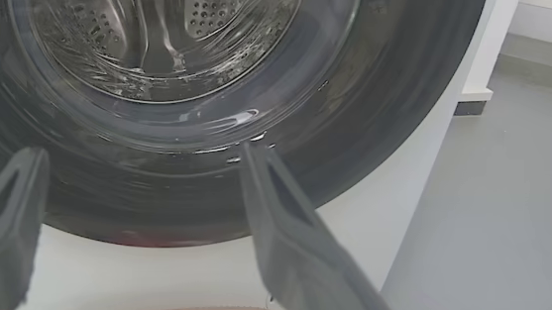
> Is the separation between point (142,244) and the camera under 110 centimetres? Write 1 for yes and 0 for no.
1
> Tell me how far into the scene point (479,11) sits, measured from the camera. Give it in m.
Around 0.449 metres.
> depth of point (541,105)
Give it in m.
About 1.562 metres from the camera.
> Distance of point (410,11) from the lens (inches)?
Roughly 17.3 inches.
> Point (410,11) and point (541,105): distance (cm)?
That's roughly 128.8 centimetres.
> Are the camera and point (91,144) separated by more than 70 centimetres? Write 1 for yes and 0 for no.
0
